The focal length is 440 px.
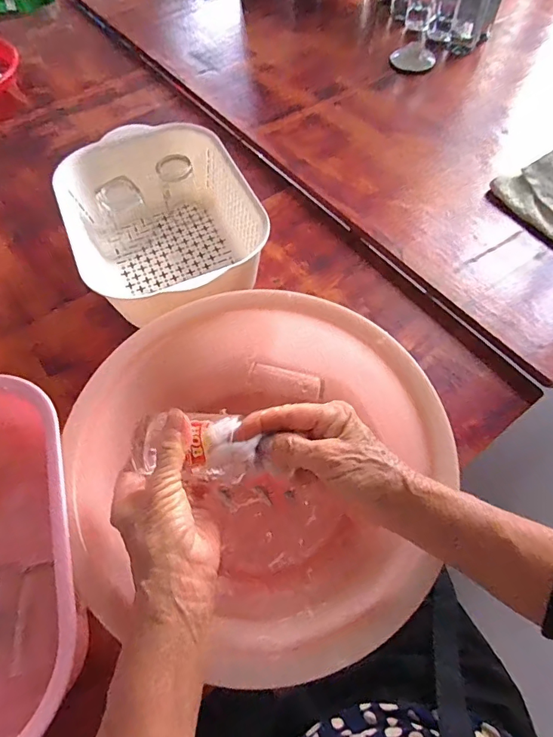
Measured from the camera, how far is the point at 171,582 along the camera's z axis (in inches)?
10.64

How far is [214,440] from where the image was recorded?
1.044 feet

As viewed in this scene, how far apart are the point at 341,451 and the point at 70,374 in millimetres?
386

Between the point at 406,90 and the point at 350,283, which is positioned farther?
the point at 406,90

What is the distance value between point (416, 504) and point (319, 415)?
88 mm

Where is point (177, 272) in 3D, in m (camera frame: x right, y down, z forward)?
(-0.138, -0.135, 0.618)

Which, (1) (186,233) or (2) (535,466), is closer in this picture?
(1) (186,233)

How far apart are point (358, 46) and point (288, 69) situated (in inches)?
8.73

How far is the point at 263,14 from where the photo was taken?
101.5 centimetres

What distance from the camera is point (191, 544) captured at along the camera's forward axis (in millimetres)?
287

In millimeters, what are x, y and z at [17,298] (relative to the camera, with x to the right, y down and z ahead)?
(-352, -95, 603)

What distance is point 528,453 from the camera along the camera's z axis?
146.6 centimetres

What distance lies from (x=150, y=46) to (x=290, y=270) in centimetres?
64.7

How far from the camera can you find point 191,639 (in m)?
0.269

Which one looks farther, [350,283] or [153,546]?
[350,283]

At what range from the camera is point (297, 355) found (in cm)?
50.4

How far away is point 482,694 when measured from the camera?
16.83 inches

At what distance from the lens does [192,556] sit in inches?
11.19

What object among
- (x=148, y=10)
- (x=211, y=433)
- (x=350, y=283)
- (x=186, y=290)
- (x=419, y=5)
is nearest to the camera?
(x=211, y=433)

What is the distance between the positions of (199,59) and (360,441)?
891 millimetres

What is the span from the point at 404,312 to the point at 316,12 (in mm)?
869

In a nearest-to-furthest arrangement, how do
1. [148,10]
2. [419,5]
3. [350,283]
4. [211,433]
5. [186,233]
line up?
[211,433], [350,283], [186,233], [419,5], [148,10]

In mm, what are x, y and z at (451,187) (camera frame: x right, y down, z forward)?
(258, -266, 652)
